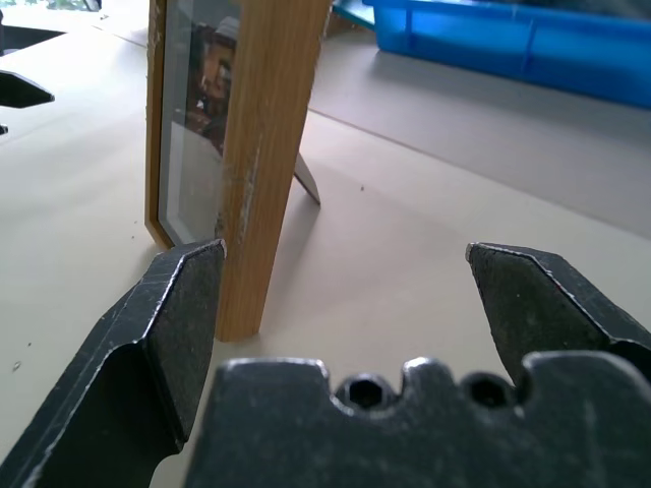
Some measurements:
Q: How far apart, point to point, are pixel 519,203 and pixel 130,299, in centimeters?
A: 24.5 centimeters
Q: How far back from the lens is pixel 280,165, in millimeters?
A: 160 millimeters
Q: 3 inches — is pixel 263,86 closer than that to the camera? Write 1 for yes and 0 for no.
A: 0
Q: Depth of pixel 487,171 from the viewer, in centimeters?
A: 27.8 centimeters
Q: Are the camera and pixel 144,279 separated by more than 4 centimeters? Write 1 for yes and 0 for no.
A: 1
